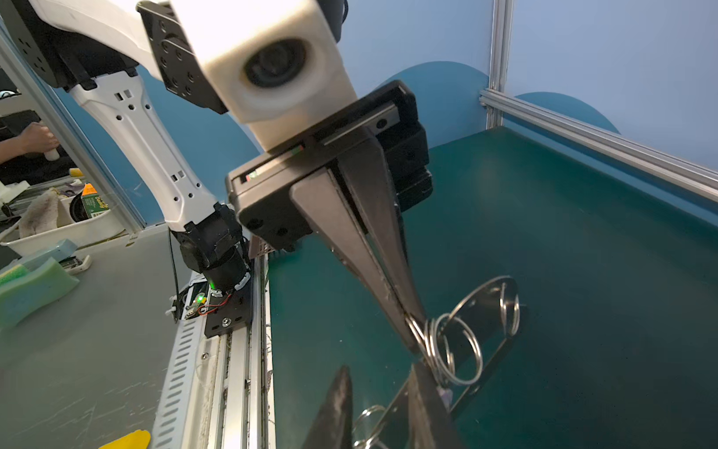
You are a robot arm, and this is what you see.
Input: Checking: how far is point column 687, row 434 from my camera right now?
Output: 10.9 inches
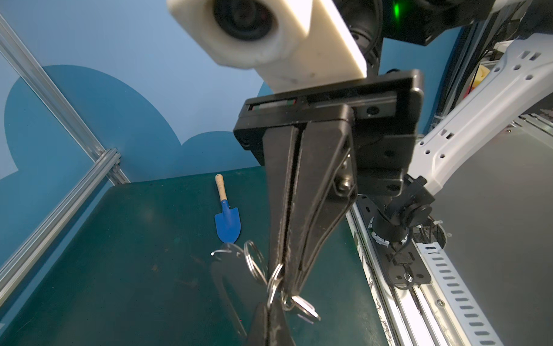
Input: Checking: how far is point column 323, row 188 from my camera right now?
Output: 4.1 inches
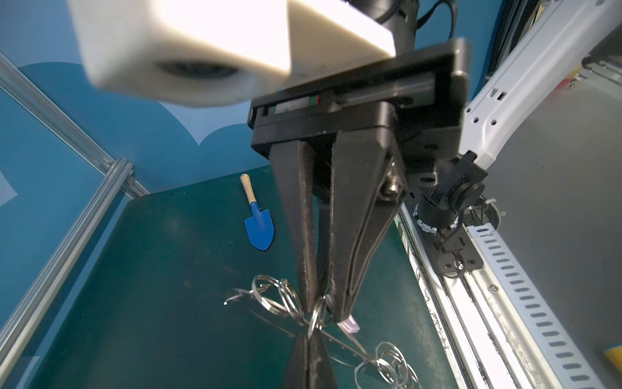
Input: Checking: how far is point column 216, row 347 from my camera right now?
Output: 14.1 inches
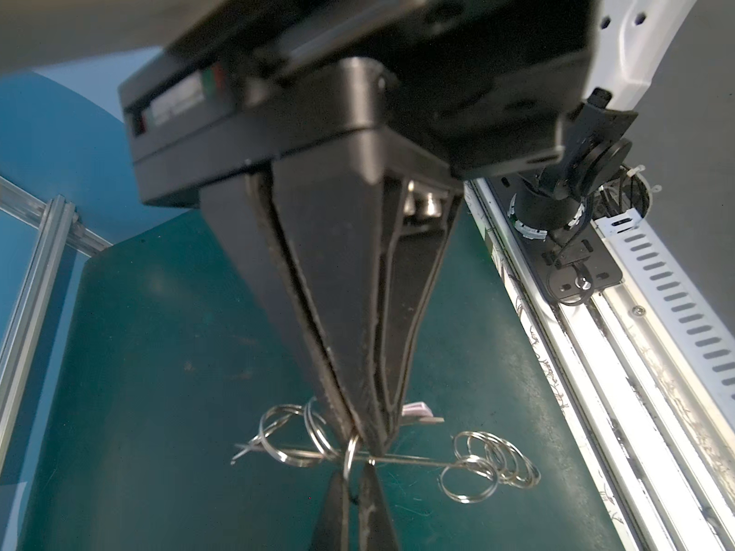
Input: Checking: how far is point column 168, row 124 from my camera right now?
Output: 3.0 inches
